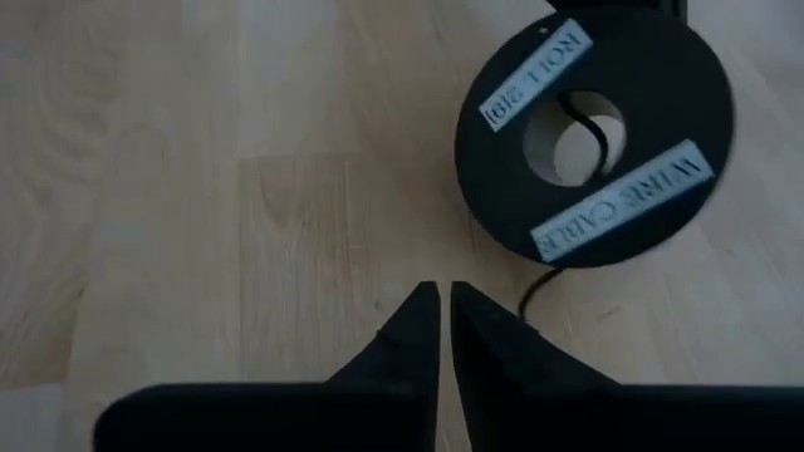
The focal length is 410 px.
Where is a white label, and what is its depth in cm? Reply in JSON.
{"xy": [676, 171], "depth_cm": 10.2}
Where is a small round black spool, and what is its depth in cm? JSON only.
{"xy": [648, 64], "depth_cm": 10.5}
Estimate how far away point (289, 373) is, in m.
0.114
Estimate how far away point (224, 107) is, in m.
0.151
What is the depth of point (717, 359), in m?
0.136
